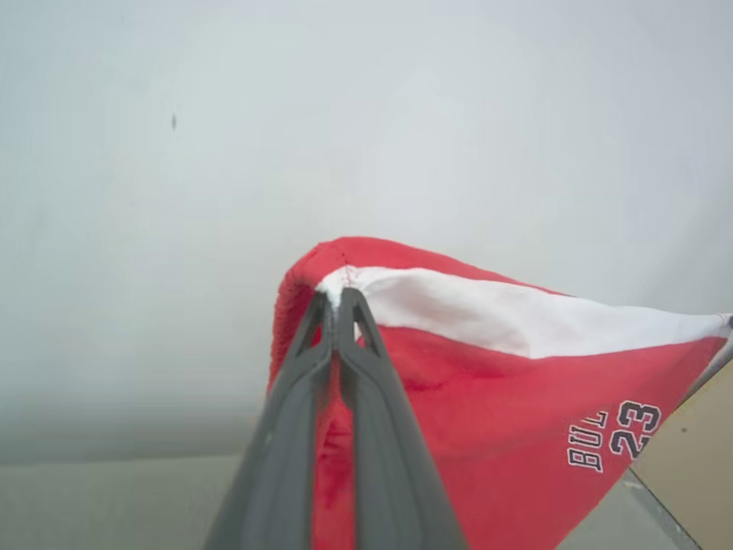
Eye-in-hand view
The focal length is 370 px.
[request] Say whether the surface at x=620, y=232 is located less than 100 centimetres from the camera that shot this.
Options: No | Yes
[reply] Yes
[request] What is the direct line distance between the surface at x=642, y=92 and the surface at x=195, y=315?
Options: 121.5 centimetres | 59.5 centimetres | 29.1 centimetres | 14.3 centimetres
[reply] 59.5 centimetres
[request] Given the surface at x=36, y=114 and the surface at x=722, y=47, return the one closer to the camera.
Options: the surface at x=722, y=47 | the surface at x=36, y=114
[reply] the surface at x=36, y=114
